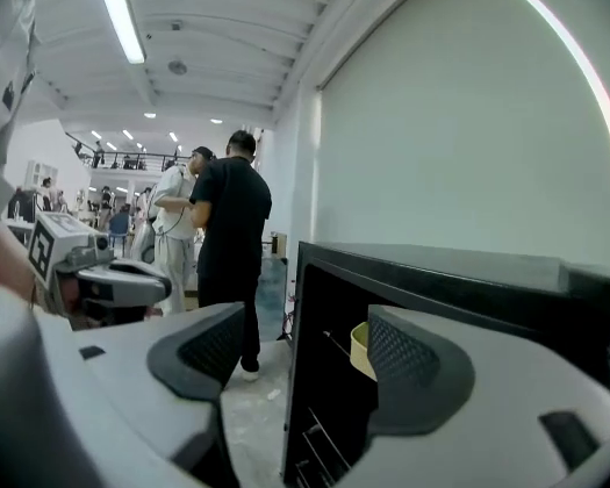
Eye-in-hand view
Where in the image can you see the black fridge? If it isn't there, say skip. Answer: (328, 315)
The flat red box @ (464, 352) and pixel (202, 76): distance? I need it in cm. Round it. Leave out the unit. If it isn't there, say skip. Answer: skip
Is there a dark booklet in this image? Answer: no
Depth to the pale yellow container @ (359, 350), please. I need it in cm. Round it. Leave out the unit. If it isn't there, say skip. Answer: 22
